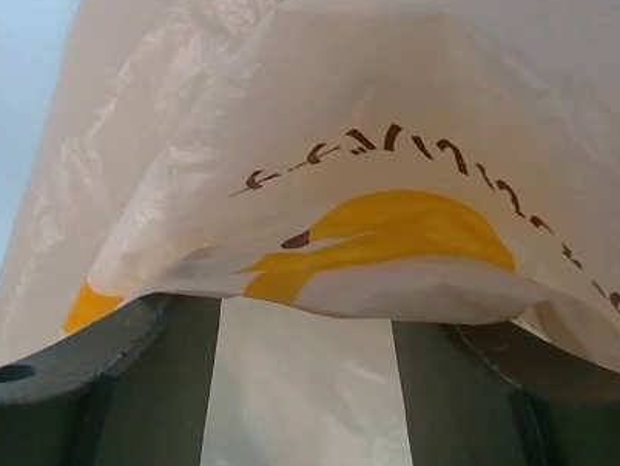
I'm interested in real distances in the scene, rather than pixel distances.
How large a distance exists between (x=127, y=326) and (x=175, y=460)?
25mm

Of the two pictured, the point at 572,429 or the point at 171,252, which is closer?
the point at 572,429

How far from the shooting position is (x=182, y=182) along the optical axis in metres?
0.13

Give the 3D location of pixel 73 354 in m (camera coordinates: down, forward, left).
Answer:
(0.016, 0.084, 0.033)

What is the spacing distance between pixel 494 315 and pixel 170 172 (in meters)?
0.07

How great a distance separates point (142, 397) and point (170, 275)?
42mm

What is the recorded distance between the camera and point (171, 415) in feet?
0.33

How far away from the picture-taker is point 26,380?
72mm

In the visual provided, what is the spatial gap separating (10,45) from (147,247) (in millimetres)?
324

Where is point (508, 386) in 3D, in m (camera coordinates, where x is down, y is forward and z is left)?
(0.017, 0.070, -0.022)

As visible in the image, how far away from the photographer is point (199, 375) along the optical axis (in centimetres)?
12.2

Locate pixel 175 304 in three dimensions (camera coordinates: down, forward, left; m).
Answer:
(0.012, 0.108, 0.024)

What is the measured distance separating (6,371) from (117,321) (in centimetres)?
2.2

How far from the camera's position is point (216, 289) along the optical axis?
0.12m

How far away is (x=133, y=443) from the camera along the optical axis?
80mm

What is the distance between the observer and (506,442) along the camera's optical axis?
6.5 cm

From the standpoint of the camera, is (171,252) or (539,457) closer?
(539,457)

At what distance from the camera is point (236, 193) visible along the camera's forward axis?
12.7 cm

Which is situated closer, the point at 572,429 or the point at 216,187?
the point at 572,429

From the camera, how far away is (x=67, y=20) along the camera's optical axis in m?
0.35

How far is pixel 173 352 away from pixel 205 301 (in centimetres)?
2.7
